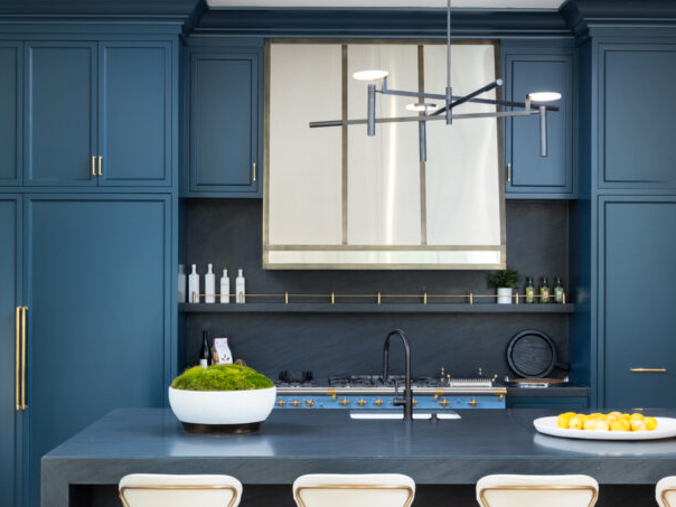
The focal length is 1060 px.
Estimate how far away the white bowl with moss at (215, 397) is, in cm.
393.2
